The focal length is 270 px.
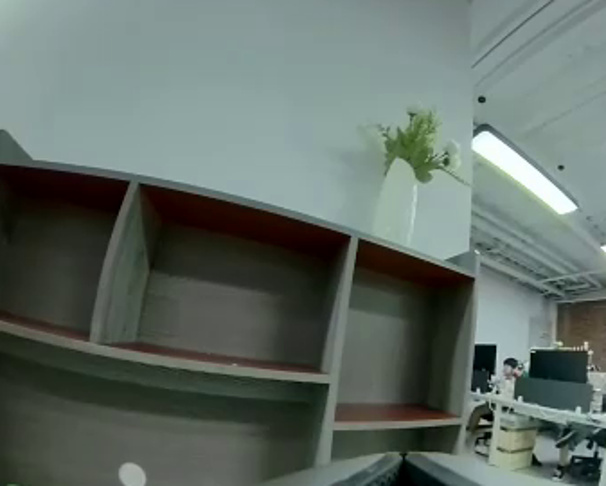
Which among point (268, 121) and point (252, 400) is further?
point (268, 121)

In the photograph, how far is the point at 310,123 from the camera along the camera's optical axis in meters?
0.61

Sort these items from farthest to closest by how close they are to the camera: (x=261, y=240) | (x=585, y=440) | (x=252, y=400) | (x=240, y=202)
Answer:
(x=585, y=440)
(x=261, y=240)
(x=252, y=400)
(x=240, y=202)

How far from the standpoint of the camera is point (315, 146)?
59.7 centimetres

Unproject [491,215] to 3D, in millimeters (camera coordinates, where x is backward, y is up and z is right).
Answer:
(-2599, 430, 2026)

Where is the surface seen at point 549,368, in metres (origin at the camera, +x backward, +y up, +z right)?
(-1.519, -0.989, 2.096)

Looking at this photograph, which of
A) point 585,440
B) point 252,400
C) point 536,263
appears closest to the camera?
point 252,400

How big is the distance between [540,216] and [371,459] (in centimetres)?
344.6

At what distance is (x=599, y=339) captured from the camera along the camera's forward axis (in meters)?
2.56

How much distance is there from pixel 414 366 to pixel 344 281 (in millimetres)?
277

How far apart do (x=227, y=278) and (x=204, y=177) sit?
18.9cm

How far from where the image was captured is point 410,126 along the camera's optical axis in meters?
0.52

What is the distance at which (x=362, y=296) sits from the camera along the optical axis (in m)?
0.51

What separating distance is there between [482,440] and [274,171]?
12.102 feet

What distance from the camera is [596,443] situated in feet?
3.59

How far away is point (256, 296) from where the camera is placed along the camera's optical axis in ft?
1.57

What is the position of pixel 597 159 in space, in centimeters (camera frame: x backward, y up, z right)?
(-146.1, 93.2, 228.0)

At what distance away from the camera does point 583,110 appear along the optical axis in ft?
4.10

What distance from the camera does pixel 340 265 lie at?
0.41m

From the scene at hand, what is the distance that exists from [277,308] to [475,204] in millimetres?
2887

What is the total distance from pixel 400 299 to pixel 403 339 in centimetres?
8.4

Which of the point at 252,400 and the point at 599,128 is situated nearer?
the point at 252,400
